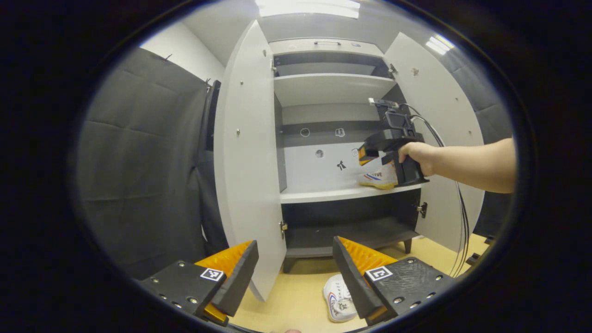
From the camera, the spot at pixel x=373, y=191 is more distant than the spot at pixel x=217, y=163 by 20.8 cm.
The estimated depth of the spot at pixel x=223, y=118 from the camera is 13.3 cm.
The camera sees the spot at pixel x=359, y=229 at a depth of 45.6 cm.
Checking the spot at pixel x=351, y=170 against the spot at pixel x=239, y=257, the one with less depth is the spot at pixel x=239, y=257.
